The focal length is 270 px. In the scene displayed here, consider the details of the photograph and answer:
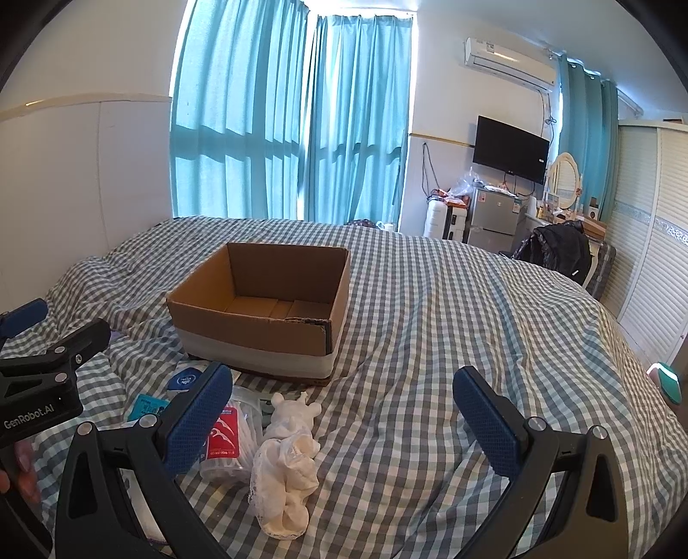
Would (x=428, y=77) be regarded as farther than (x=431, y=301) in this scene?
Yes

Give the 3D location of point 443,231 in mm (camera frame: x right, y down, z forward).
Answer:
(747, -433, 1864)

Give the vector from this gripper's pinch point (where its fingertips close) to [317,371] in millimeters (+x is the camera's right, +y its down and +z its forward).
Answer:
(-33, 64, 183)

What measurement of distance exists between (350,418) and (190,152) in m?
1.244

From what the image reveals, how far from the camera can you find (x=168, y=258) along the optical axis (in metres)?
0.590

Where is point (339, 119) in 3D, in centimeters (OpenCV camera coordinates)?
(-3.8, -155.5, 208.0)

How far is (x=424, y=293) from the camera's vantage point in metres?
0.489

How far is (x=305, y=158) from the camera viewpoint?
7.278 feet

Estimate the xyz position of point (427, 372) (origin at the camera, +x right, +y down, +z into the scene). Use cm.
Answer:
(11.1, 11.0, 32.8)

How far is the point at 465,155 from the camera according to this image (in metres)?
1.914

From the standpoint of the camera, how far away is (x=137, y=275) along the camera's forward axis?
1.670 ft

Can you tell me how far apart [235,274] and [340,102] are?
2279mm

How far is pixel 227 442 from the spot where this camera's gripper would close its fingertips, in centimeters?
14.0

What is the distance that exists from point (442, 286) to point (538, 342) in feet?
0.749

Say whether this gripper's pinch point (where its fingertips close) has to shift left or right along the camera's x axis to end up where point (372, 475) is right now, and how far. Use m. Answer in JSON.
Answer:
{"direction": "right", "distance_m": 0.025}

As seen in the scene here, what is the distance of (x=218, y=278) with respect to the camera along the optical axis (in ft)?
1.368

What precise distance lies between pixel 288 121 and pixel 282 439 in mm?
2162

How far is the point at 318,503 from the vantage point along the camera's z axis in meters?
0.175

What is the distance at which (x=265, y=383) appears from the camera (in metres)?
0.323

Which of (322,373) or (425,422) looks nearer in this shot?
(425,422)

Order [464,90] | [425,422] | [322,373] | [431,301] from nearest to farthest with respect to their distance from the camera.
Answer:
1. [425,422]
2. [322,373]
3. [431,301]
4. [464,90]

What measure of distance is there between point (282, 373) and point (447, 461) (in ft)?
0.724

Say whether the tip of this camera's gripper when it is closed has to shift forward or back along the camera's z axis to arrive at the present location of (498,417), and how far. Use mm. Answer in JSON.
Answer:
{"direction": "back", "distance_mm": 62}

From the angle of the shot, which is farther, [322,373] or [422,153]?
[422,153]

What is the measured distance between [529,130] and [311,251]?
2479 mm

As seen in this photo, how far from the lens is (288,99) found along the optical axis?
163.9 cm

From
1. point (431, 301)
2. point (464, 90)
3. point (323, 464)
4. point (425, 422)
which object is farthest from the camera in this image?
point (464, 90)
